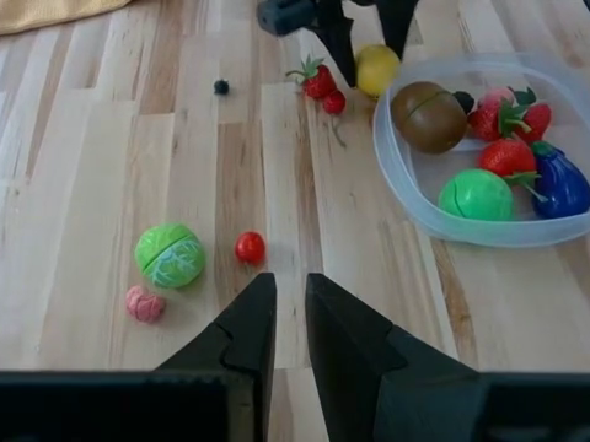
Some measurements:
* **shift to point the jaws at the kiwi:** 0.122 m to the right; 0.028 m up
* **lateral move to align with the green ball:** 0.140 m to the right
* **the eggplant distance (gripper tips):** 0.285 m
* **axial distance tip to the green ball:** 0.173 m
